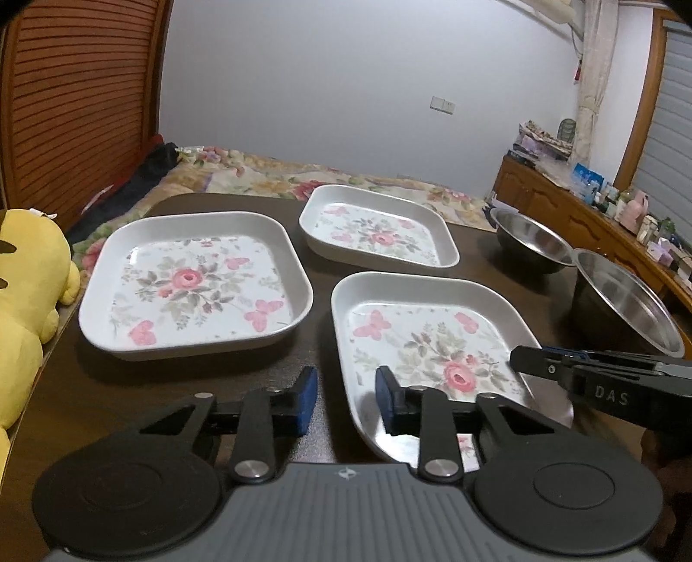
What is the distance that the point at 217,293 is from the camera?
7.90 inches

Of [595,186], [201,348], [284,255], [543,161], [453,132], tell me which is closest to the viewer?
[201,348]

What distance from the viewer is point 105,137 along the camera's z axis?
2.160ft

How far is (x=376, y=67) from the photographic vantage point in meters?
1.62

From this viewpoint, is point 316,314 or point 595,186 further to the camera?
point 595,186

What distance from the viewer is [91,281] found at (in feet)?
0.52

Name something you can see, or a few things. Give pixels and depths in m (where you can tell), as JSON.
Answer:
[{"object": "floral cover", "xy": [303, 182], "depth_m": 1.165}, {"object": "wooden sideboard", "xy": [575, 216], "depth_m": 1.380}, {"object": "desk", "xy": [190, 385], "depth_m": 0.150}, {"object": "yellow plush toy", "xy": [26, 311]}]

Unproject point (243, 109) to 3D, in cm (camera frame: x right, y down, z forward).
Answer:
(-67.8, -120.8, 169.6)

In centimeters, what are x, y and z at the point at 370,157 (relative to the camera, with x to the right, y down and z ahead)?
(13.2, -95.5, 200.6)

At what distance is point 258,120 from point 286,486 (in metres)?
2.15

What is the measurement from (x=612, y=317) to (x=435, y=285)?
0.16m

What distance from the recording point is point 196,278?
20.7cm

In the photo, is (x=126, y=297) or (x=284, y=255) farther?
(x=284, y=255)

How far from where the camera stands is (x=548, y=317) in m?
0.28

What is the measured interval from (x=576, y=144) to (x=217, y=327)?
2381 millimetres

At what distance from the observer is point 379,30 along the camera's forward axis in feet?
4.77

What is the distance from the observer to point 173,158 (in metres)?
0.96

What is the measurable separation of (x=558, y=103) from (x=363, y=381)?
271.9 cm
